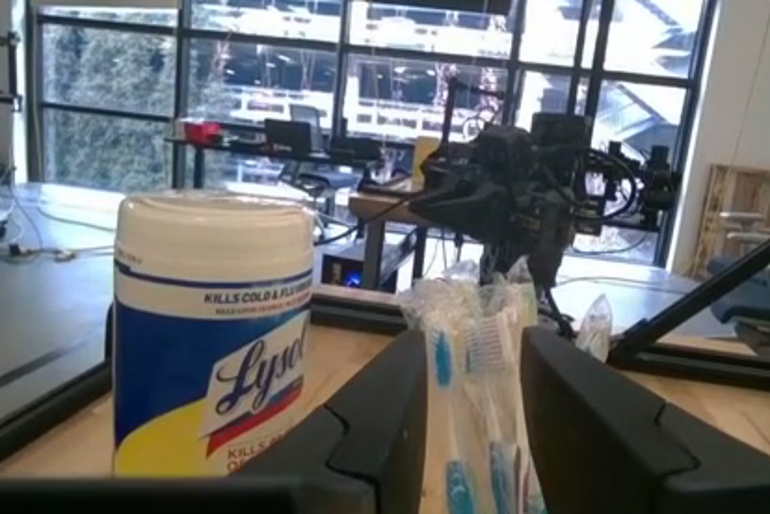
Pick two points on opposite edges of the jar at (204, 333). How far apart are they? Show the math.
True span ≈ 10.0 cm
Edges: (114, 332), (306, 336)
Span in the image = √((306 - 114)² + (336 - 332)²) = 192 px
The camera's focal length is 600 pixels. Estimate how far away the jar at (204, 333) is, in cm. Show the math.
Depth = focal length × true span / span in the image = 600 × 10.0 / 192 = 31.2 cm
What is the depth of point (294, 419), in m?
0.354
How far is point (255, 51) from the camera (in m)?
4.735
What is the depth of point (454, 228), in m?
0.586
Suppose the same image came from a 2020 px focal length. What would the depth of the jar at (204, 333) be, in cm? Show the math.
Depth = focal length × true span / span in the image = 2020 × 10.0 / 192 = 105.2 cm
